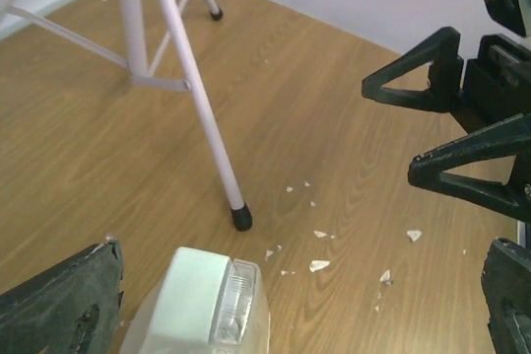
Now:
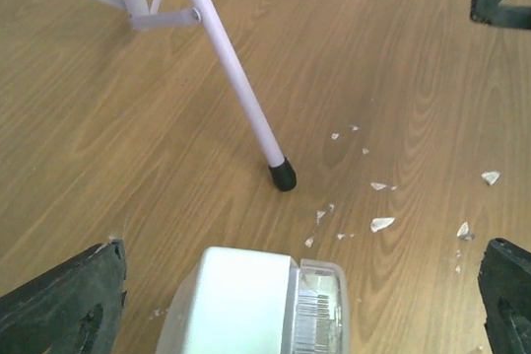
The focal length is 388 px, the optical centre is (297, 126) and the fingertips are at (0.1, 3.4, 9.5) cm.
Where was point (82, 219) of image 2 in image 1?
[67, 240]
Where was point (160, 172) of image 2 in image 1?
[139, 205]
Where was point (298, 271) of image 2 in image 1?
[231, 265]
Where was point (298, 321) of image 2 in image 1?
[227, 294]
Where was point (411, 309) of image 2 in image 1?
[334, 338]
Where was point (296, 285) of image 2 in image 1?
[229, 273]
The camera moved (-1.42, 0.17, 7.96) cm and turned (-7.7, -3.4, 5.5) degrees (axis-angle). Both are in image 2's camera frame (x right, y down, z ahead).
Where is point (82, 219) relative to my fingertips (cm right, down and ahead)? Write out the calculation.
Match in image 1: (67, 240)
Lens distortion: small
Corrected for the turn = (67, 240) rotated by (7.7, 3.4, -5.5) degrees = (112, 202)
Disparity in x = 112 - 82 = 30 px
Pixels from centre = 112 - 297 = -185 px
Depth = (focal length × move right - pixels from centre × move ahead) / disparity = (388 × (-1.42) - (-185) × 7.96) / 30 = (-550.96 - (-1472.6)) / 30 = 921.64 / 30 = 30.7 cm
Right of the camera ≈ -17.2 cm
Down from the camera ≈ 7.4 cm
Offset = (right, down, depth) - fingertips = (-17.2, 7.4, 30.7) - (0.1, 3.4, 9.5) = (-17.3, 4.0, 21.2) cm
If I closed now, would that point be between the fingertips? no
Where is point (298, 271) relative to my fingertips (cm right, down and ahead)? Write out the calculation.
Match in image 1: (231, 265)
Lens distortion: small
Corrected for the turn = (231, 265) rotated by (7.7, 3.4, -5.5) degrees = (267, 212)
Disparity in y = 212 - 271 = -59 px
Pixels from centre = 212 - 126 = 86 px
Depth = (focal length × move down - pixels from centre × move ahead) / disparity = (388 × 0.17 - 86 × 7.96) / (-59) = (65.96 - 684.56) / (-59) = -618.6 / (-59) = 10.5 cm
Right of the camera = (x - centre x) × depth / focal length = (298 - 297) × 10.5 / 388 = 0.0 cm
Down from the camera = (y - centre y) × depth / focal length = (271 - 126) × 10.5 / 388 = 3.9 cm
Offset = (right, down, depth) - fingertips = (0.0, 3.9, 10.5) - (0.1, 3.4, 9.5) = (-0.1, 0.5, 1.0) cm
If I closed now, would that point be between the fingertips? maybe
